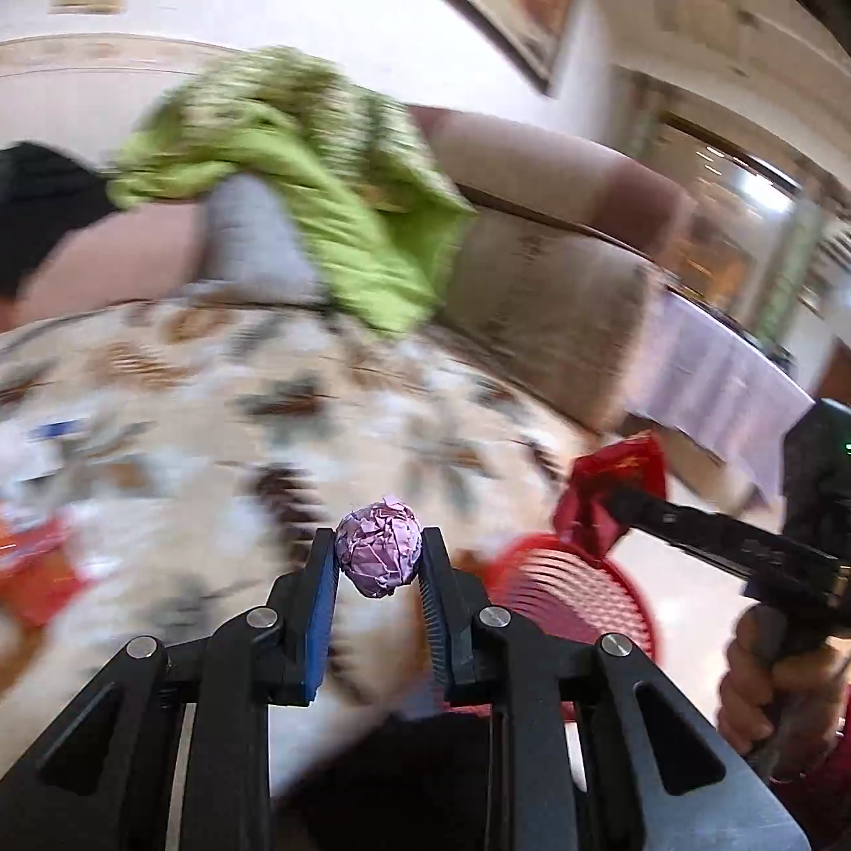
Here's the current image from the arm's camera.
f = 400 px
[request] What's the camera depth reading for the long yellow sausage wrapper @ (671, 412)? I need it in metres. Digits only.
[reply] not in this picture
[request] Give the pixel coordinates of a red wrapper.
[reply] (611, 485)
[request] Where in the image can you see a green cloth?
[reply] (316, 184)
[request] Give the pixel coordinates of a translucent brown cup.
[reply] can't see any translucent brown cup
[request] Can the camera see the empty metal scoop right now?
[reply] no
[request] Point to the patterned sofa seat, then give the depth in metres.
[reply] (251, 406), 0.437 m
